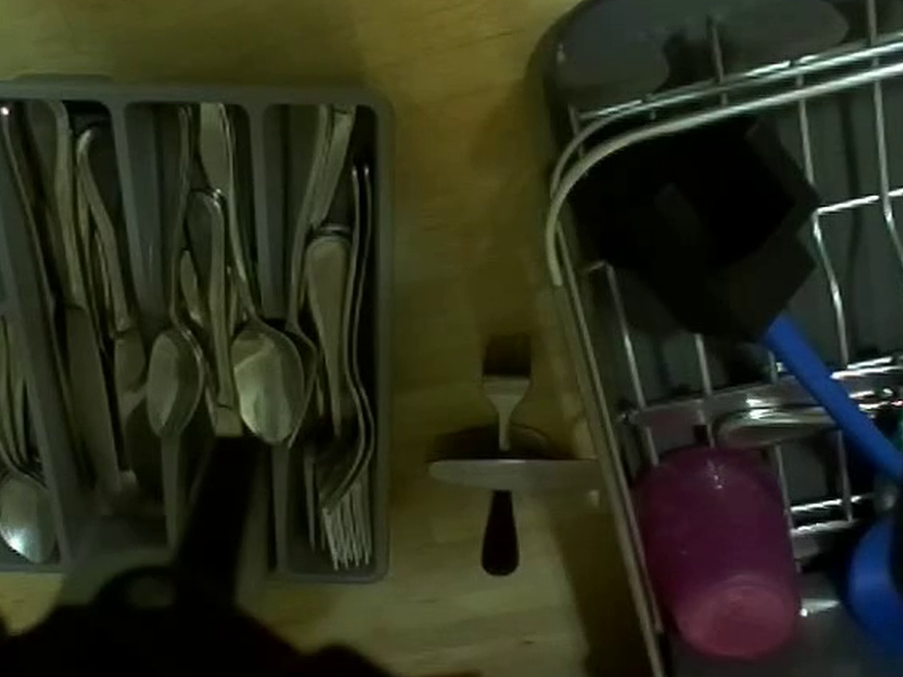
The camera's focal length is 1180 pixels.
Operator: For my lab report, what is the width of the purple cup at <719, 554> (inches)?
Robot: 3 in
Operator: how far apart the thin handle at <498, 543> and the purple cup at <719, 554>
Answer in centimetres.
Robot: 19 cm
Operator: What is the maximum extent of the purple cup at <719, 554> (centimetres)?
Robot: 10 cm
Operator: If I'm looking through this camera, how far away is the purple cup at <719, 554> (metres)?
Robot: 0.54 m
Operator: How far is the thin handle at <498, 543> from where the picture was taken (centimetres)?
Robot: 71 cm
